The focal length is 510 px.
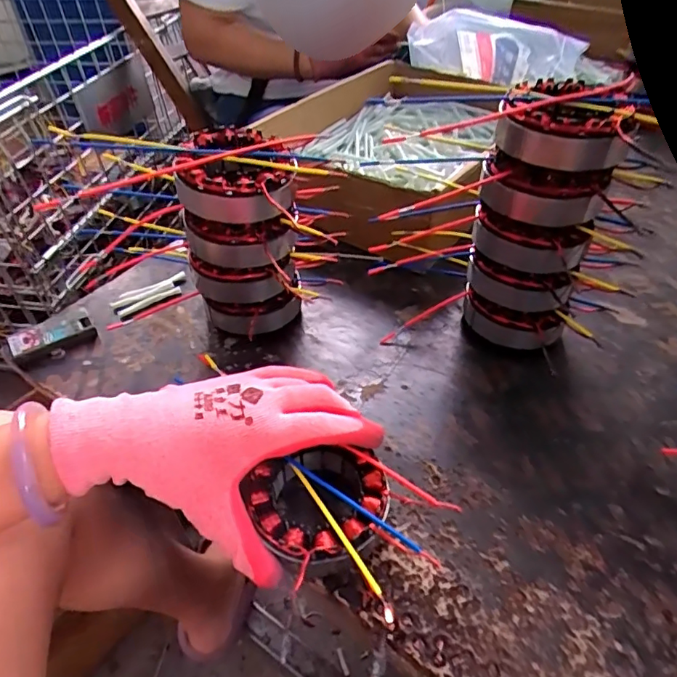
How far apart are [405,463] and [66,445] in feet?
0.708

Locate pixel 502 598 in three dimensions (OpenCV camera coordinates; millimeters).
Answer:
(96, 152, 297)

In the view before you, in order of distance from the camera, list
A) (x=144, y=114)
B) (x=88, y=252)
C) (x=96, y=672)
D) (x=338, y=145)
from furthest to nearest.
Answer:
(x=144, y=114) → (x=88, y=252) → (x=96, y=672) → (x=338, y=145)

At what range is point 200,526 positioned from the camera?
281 millimetres

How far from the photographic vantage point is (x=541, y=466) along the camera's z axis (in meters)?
0.361

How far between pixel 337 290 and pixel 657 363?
0.941 feet

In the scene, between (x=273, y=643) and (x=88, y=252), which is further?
(x=88, y=252)

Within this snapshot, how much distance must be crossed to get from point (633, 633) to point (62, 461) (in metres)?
0.324

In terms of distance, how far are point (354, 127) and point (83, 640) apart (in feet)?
2.584

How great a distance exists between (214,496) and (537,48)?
62.8cm

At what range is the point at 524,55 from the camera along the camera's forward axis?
0.639 m

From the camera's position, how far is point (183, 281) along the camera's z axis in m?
0.503

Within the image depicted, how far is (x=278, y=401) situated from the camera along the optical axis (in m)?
0.302

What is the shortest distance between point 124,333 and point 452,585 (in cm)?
33.7

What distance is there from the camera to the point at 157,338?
0.454 meters

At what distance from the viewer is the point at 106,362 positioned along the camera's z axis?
43.0 cm

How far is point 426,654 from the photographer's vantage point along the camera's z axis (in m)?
0.277

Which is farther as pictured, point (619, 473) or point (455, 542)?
point (619, 473)

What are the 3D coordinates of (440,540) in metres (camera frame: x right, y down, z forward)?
(0.065, 0.128, 0.322)

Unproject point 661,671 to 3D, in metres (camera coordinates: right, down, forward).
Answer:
(0.171, 0.177, 0.269)

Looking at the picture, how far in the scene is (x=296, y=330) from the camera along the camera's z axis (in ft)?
1.473

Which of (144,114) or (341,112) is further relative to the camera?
(144,114)

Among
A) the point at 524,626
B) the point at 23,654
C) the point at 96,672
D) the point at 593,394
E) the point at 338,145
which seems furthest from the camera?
the point at 96,672
